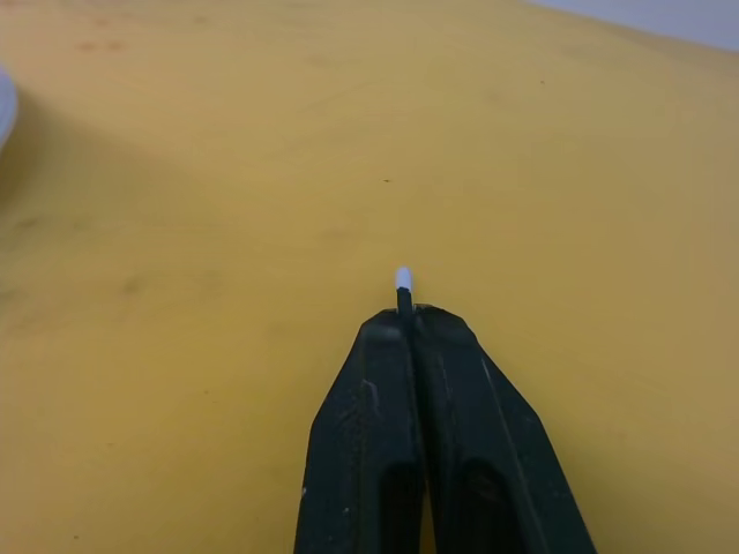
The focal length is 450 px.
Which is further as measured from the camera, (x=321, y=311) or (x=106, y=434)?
(x=321, y=311)

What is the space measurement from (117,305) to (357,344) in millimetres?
63

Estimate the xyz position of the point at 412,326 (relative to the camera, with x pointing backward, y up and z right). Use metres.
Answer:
(-0.086, -0.010, 0.008)

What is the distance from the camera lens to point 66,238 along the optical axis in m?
0.116

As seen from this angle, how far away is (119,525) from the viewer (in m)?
0.074

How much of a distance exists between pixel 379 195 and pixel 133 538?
0.332 ft

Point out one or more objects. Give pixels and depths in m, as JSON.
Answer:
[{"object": "match", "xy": [402, 279], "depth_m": 0.111}]

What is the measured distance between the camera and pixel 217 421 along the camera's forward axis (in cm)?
8.5

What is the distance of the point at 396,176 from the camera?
0.470 ft

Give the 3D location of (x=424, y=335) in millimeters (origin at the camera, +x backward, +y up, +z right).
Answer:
(-80, -11, 10)

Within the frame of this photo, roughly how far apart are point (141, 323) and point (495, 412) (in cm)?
8.0

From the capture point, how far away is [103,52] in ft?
0.597

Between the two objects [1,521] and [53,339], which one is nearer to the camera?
[1,521]

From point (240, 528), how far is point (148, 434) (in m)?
0.027

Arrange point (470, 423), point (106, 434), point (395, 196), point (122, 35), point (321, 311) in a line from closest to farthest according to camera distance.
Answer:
point (470, 423)
point (106, 434)
point (321, 311)
point (395, 196)
point (122, 35)

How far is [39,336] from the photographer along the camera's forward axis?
97mm

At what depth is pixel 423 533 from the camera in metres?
0.070

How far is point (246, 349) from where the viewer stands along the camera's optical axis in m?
0.098
